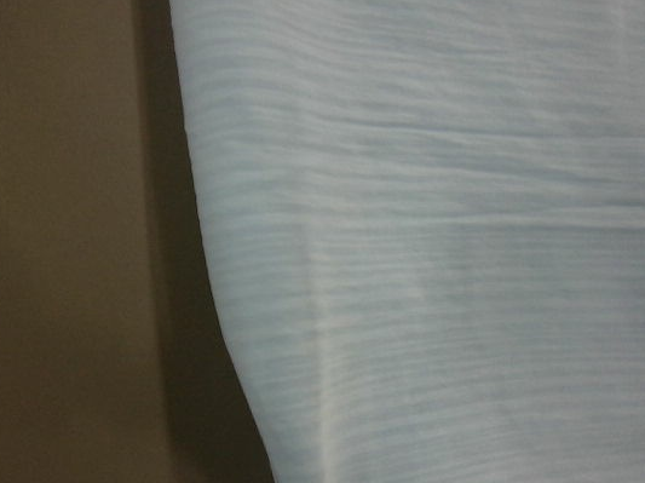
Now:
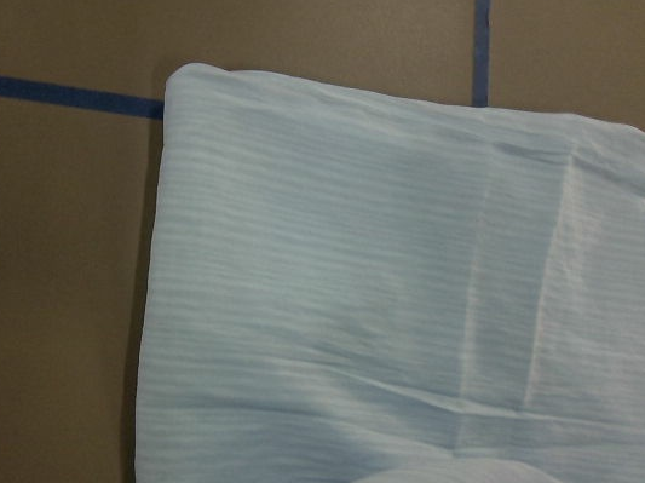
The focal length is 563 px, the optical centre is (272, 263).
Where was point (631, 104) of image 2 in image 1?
out of view
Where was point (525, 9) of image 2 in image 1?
out of view
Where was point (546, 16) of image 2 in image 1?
out of view
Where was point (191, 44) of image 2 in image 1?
out of view
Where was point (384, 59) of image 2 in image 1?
out of view
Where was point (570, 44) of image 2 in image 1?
out of view
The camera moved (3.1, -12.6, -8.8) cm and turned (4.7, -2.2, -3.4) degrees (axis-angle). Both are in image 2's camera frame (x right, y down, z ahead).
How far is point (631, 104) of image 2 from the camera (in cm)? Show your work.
In image 1: out of view, so can't triangulate
Depth by eye ~ 33.2 cm
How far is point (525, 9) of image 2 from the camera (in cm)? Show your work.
In image 1: out of view, so can't triangulate
Depth by eye ~ 32.6 cm
